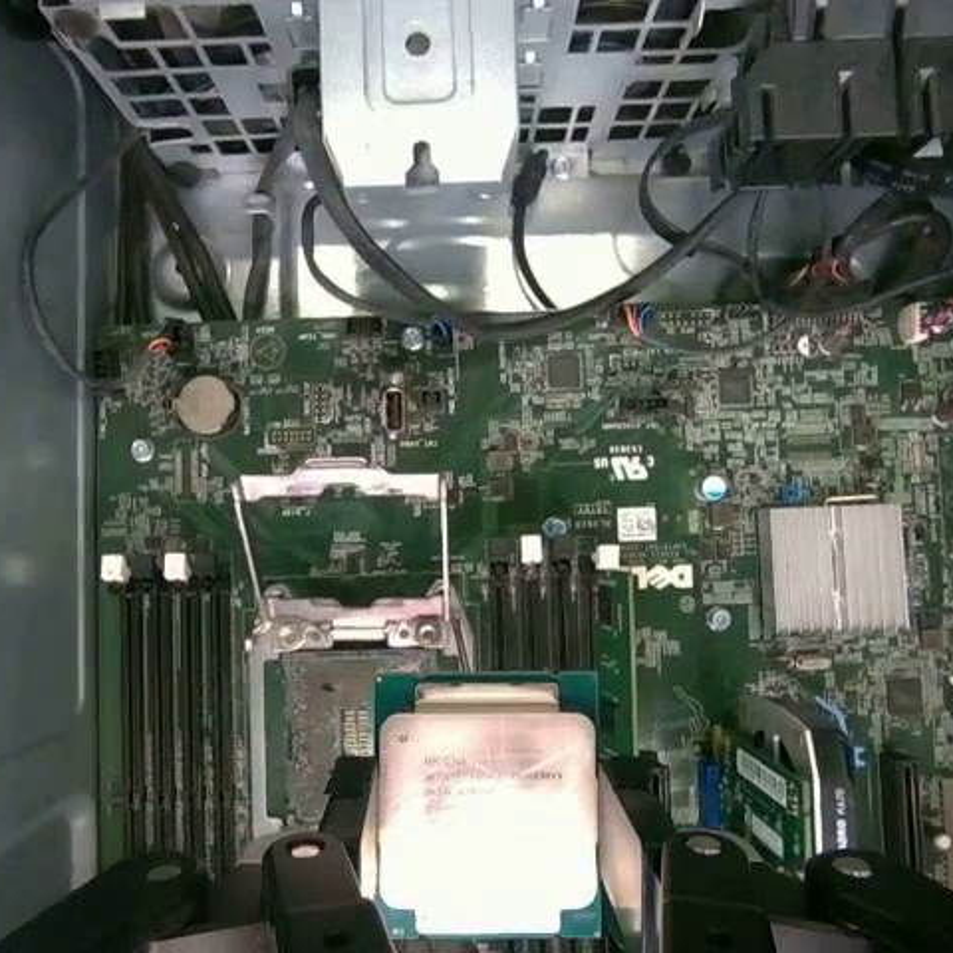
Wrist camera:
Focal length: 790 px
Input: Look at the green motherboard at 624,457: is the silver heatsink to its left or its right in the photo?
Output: right
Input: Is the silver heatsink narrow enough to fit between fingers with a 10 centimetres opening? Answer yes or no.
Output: yes
